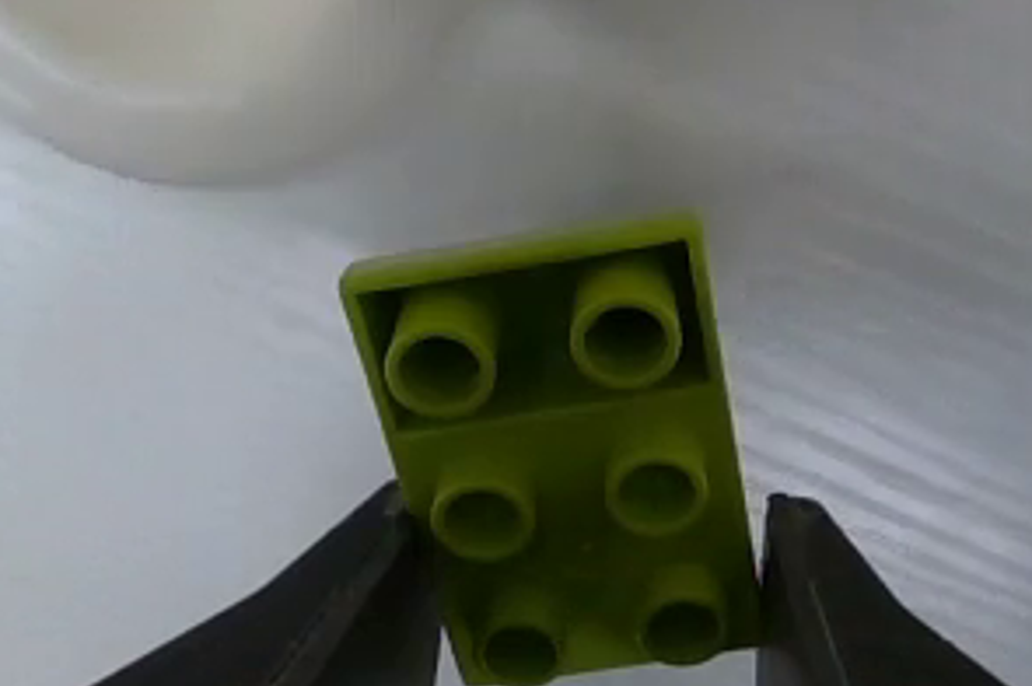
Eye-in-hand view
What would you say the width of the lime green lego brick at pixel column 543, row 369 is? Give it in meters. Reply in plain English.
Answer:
To grasp the lime green lego brick at pixel column 543, row 369, the gripper must open about 0.033 meters.
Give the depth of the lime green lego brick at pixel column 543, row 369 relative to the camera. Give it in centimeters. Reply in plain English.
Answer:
From where the picture was taken, the lime green lego brick at pixel column 543, row 369 is about 13.4 centimeters away.
